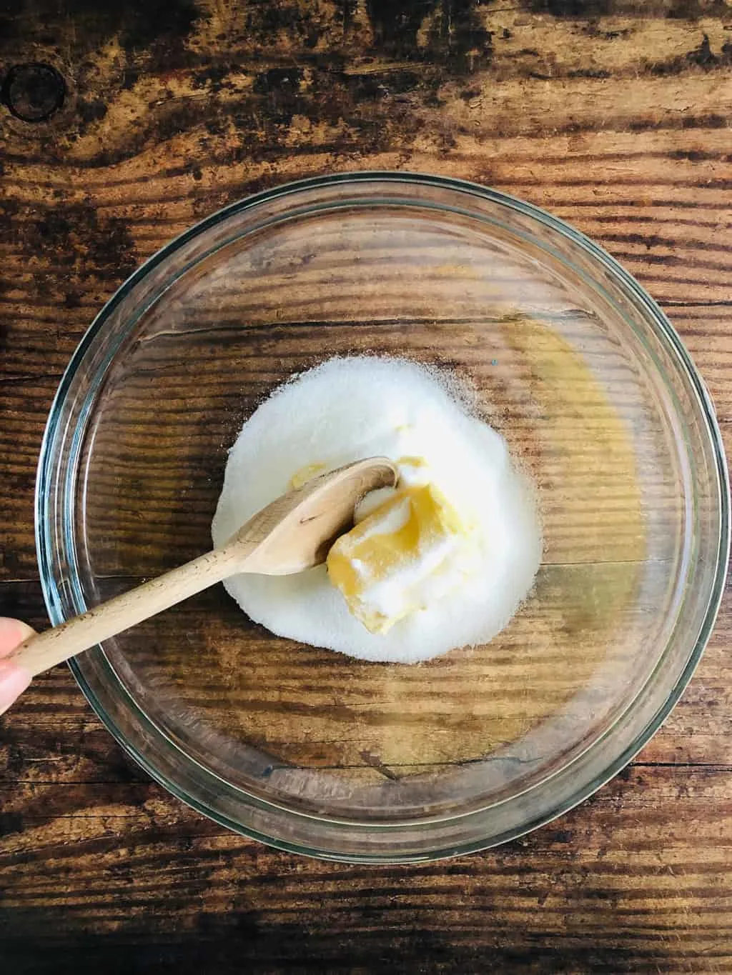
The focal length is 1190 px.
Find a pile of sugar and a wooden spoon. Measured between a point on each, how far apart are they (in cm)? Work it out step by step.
Pile of sugar: at (393, 432), depth ≈ 51.9 cm
Wooden spoon: at (246, 551), depth ≈ 47.5 cm
Offset in the image plane ≈ 7.8 cm
Depth offset = 51.9 - 47.5 = 4.4 cm
Distance = √(offset in the image plane² + depth offset²) = √(7.8² + 4.4²) = 9.0 cm
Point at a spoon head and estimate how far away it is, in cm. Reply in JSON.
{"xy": [309, 518], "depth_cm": 49.1}
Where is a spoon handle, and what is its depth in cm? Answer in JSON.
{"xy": [126, 611], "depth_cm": 45.1}
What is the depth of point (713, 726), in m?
0.567
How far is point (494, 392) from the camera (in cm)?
54.0
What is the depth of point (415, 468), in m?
0.506
